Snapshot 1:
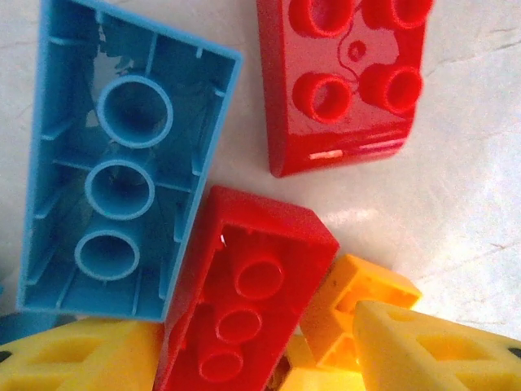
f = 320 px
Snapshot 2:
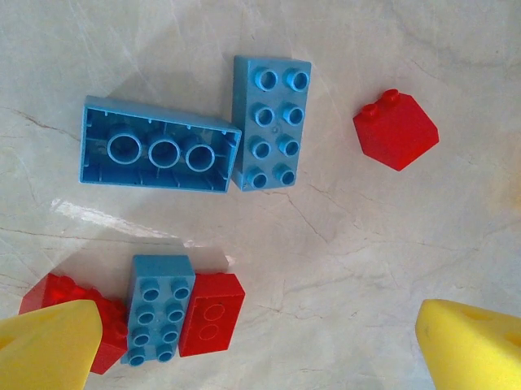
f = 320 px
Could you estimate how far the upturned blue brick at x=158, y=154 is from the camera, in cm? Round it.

14

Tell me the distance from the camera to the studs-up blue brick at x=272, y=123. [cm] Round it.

15

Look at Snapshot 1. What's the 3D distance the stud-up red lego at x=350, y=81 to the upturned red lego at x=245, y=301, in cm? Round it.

6

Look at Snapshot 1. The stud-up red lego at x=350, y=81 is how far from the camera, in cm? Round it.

7

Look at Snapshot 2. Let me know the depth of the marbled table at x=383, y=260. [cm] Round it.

28

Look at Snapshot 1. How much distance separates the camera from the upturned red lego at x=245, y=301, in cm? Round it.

8

